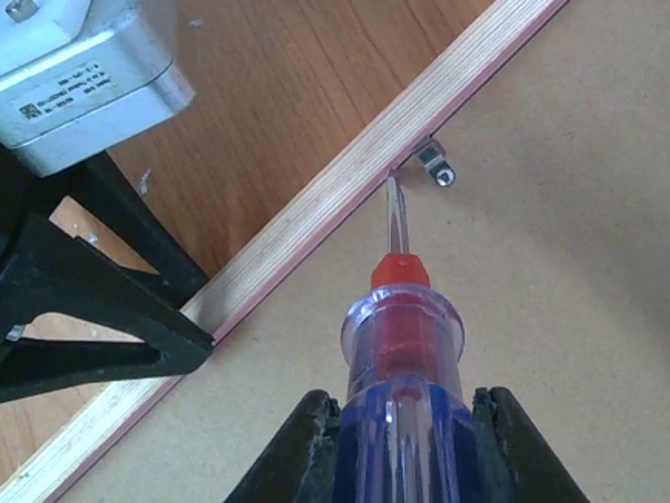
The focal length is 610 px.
Question: From where this photo was taken, how far away is pixel 226,477? Roughly is fine.
Answer: roughly 22 centimetres

Question: From where this photo was taken, how far away is pixel 378,173? Roughly is fine.
Answer: roughly 21 centimetres

Question: From where this photo was taken, how far away is pixel 116,400? Roughly is fine.
Answer: roughly 23 centimetres

Question: From where this photo was taken, how far away is pixel 77,358? Roughly is fine.
Answer: roughly 20 centimetres

Question: From where this photo was taken, how far away is pixel 111,202? Roughly is fine.
Answer: roughly 20 centimetres

